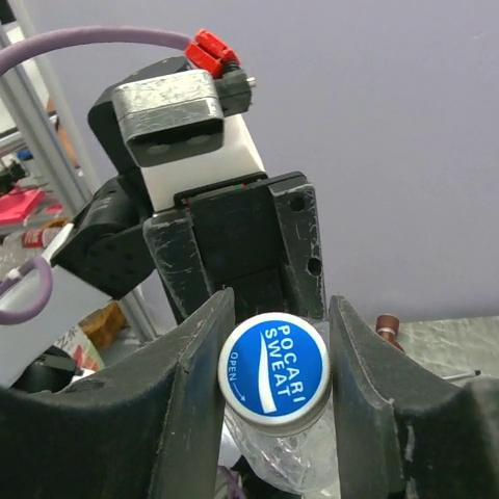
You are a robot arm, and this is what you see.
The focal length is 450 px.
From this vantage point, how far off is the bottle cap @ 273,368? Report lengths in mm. 114 mm
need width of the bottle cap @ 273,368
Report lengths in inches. 1.1 in
